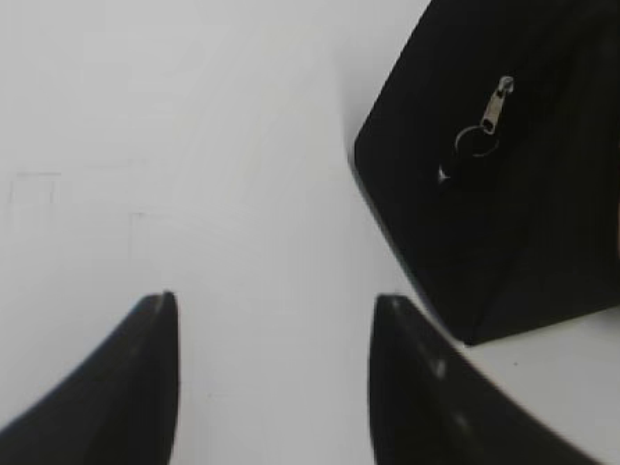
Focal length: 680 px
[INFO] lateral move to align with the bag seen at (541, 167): Right: 125 mm.
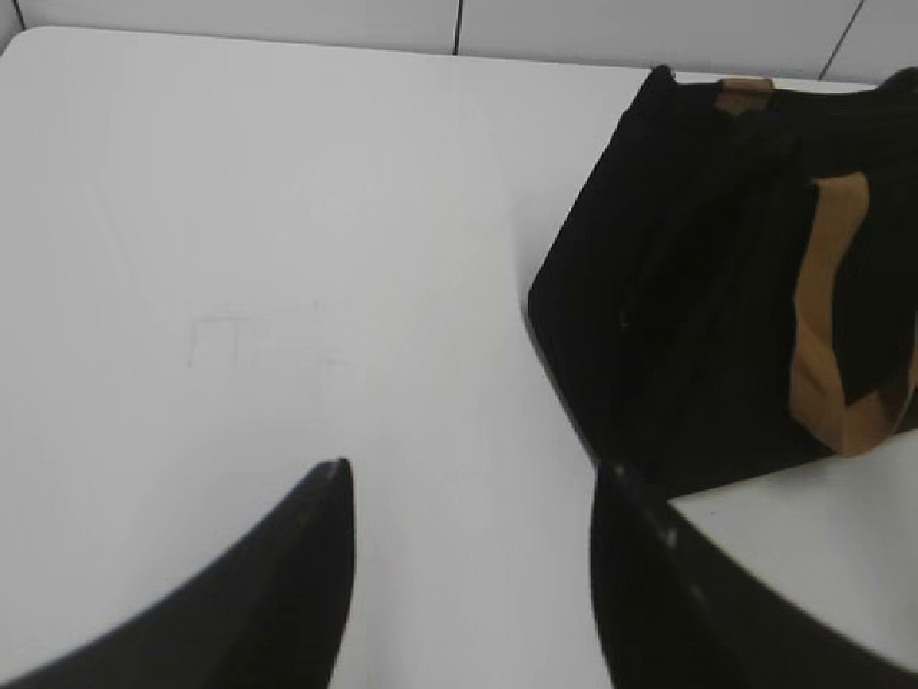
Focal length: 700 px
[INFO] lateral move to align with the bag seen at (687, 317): Right: 104 mm.
